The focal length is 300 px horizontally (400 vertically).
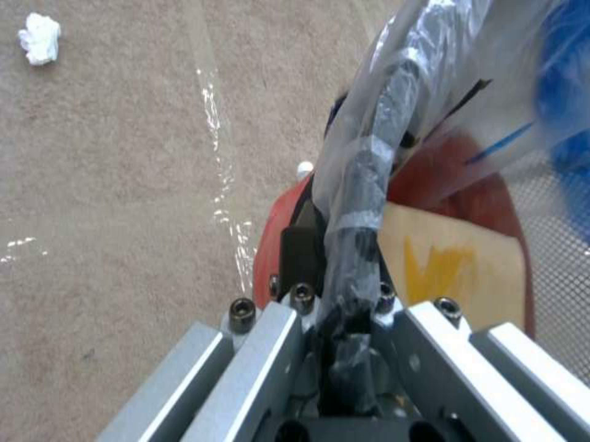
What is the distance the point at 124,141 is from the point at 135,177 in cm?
4.9

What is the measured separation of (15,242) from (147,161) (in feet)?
0.585

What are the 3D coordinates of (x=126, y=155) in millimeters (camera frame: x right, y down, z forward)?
(-260, -73, 460)

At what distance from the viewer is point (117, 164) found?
17.72 inches

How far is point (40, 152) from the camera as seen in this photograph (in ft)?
1.341

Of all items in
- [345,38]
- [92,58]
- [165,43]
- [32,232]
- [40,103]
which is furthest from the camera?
[345,38]

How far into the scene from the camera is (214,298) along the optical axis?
1.494 ft

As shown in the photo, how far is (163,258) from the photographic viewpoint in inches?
17.24

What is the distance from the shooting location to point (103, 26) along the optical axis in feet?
1.681

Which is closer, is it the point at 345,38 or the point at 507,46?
the point at 507,46

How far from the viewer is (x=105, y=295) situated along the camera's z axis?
0.391 metres

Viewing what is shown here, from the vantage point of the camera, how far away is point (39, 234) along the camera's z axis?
0.380m

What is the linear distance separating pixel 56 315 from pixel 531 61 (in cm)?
47.9

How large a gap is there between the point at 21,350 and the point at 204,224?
245 millimetres

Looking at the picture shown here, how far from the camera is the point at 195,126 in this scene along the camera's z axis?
532 mm

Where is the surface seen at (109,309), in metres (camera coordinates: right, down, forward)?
(-0.242, 0.089, 0.389)

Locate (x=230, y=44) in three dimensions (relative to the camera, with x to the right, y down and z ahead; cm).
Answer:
(-13.7, -27.5, 63.4)

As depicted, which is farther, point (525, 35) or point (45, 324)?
point (45, 324)

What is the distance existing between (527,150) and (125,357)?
43.7 centimetres

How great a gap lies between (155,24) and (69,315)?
41.4 centimetres

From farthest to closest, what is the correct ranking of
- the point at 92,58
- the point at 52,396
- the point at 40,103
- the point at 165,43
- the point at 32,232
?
the point at 165,43
the point at 92,58
the point at 40,103
the point at 32,232
the point at 52,396

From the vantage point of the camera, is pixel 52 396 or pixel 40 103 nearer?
pixel 52 396

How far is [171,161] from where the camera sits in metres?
0.492
